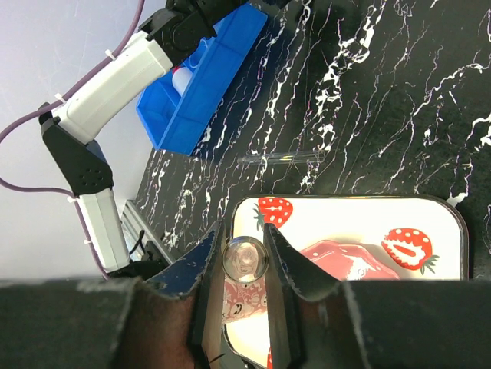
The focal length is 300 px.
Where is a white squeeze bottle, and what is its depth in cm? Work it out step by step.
Position in the image: (181, 74)
Edge pixels: (175, 87), (185, 67)
Apparent size = √((185 - 175)² + (87 - 67)²) = 22 px
Actual size ≈ 5.1 cm
Depth = focal length · actual size / apparent size = 300 · 5.1 / 22 = 69.5 cm
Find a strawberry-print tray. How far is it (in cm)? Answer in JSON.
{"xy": [360, 237], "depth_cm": 38.2}
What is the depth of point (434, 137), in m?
0.340
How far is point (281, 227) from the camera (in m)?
0.476
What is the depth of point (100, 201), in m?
0.494
